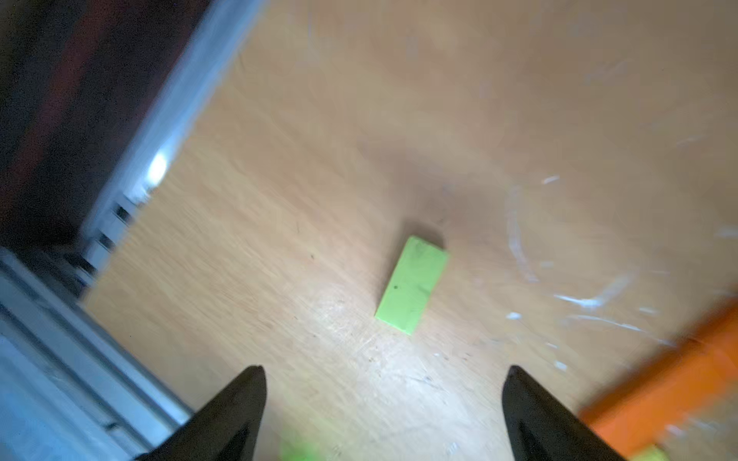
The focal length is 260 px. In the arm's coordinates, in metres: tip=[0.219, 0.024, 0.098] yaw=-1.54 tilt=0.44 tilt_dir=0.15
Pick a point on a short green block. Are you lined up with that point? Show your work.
Short green block: pixel (413, 286)
Spot straight below the gripper: (384, 307)
Gap right in the image ≈ 0.019 m
Gap up in the image ≈ 0.014 m
Image right, in the arm's axes = (cos(yaw), sin(yaw)) = (cos(-1.54), sin(-1.54)) = (0.031, -1.000)
Image up, in the arm's axes = (-sin(yaw), cos(yaw)) = (1.000, 0.031)
Move = gap right × image right + gap up × image up = 0.019 × (0.031, -1.000) + 0.014 × (1.000, 0.031) = (0.015, -0.019) m
Target = tip + move = (0.219, 0.024) + (0.015, -0.019) = (0.234, 0.005) m
Distance to move = √(0.015² + (-0.019)²) = 0.024 m
Lined up (within 0.02 m)? 0.024 ≥ 0.02, so no
